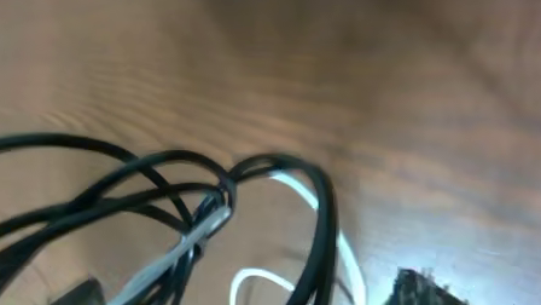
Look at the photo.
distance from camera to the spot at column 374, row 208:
24.2 centimeters
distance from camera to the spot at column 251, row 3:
29.7 centimeters
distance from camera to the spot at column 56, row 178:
51.8 centimeters
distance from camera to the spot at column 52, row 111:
51.8 centimeters
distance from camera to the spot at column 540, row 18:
19.2 centimeters
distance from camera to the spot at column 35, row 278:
58.6 centimeters
